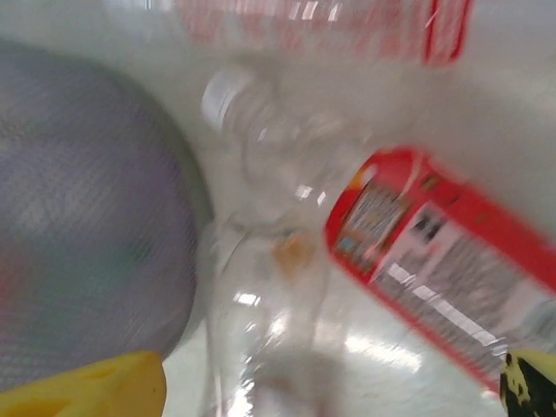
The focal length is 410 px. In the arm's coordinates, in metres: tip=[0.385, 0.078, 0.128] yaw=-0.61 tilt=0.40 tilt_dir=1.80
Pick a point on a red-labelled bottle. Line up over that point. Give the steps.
Red-labelled bottle: pixel (454, 269)
Spot straight below the gripper: (379, 285)
Gap right in the image ≈ 0.026 m
Gap up in the image ≈ 0.008 m
Image right, in the arm's axes = (cos(yaw), sin(yaw)) = (cos(-0.61), sin(-0.61)) = (0.820, -0.573)
Image up, in the arm's axes = (-sin(yaw), cos(yaw)) = (0.573, 0.820)
Move = gap right × image right + gap up × image up = 0.026 × (0.820, -0.573) + 0.008 × (0.573, 0.820) = (0.026, -0.008) m
New position = tip + move = (0.385, 0.078) + (0.026, -0.008) = (0.411, 0.070) m
Distance to move = √(0.026² + (-0.008)²) = 0.027 m
Lined up before the move (within 0.02 m)? 0.027 ≥ 0.02, so no
